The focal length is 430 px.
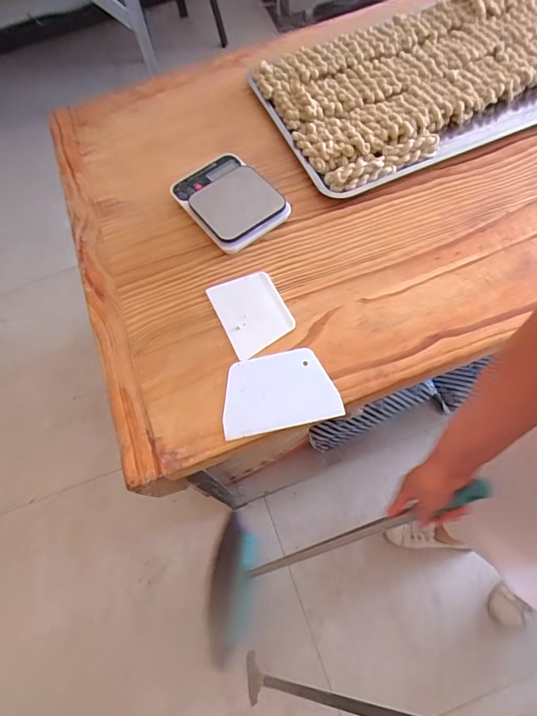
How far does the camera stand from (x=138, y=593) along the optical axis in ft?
3.495

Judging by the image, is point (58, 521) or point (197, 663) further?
point (58, 521)

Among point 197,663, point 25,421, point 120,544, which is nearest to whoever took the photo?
point 197,663

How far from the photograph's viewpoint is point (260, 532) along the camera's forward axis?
1.113 m

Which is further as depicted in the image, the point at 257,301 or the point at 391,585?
the point at 391,585

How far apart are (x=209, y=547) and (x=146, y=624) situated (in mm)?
224

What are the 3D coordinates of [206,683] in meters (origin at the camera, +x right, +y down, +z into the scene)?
(-0.145, 0.763, 1.000)

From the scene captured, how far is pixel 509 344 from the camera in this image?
0.362 meters

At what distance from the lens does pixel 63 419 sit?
4.069 ft

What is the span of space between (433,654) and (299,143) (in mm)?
1143

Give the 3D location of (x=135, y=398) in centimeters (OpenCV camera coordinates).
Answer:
(-18.0, 5.5, 57.6)

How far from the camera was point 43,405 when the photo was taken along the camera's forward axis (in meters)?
1.254

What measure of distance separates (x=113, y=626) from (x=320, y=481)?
2.037ft

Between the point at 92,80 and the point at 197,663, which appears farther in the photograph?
the point at 92,80

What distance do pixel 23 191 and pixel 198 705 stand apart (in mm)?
1521

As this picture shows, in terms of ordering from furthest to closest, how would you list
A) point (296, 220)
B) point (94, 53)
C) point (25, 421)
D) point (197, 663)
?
point (94, 53) → point (25, 421) → point (197, 663) → point (296, 220)

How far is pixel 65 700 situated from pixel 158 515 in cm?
45.2

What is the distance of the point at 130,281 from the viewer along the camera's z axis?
0.669 meters

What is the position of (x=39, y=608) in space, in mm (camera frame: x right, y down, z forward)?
(-575, 629, 1072)

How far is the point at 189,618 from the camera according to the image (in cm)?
103.2

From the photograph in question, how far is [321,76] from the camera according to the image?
76.3cm

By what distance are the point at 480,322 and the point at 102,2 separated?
1.401 meters

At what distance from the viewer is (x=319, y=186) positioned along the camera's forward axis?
0.700 metres
